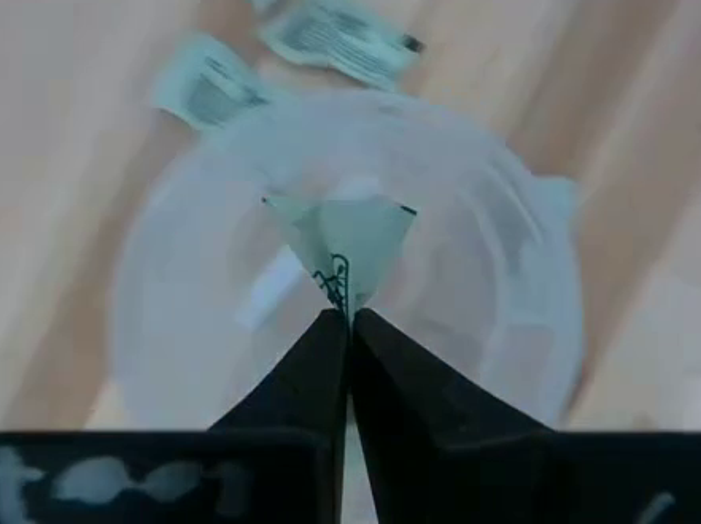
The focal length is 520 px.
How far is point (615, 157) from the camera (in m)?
0.199
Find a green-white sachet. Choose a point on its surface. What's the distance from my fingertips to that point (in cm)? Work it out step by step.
Where the fingertips would meet: pixel (354, 334), depth ≈ 11.0 cm
Green-white sachet: pixel (328, 34), depth ≈ 18.6 cm
Ahead = object depth - fingertip depth = 18.6 - 11.0 = 7.6 cm
Right of the fingertips ≈ -0.2 cm
Down from the fingertips ≈ -9.5 cm
Total distance = sqrt(ahead^2 + right^2 + down^2) = sqrt(7.6^2 + (-0.2)^2 + (-9.5)^2) = 12.2 cm
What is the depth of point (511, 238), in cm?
20.2
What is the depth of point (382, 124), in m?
0.195
